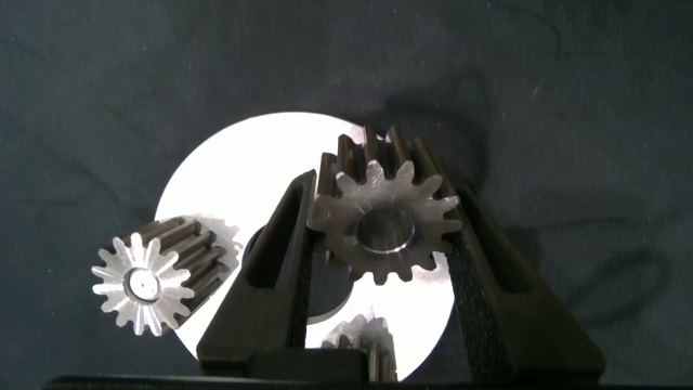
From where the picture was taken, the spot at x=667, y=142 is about fourteen centimetres away.
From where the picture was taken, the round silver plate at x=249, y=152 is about fifteen centimetres away.
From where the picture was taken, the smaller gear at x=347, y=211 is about nine centimetres away.
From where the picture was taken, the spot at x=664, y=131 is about fourteen centimetres away.
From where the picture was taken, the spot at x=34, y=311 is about eighteen centimetres away.
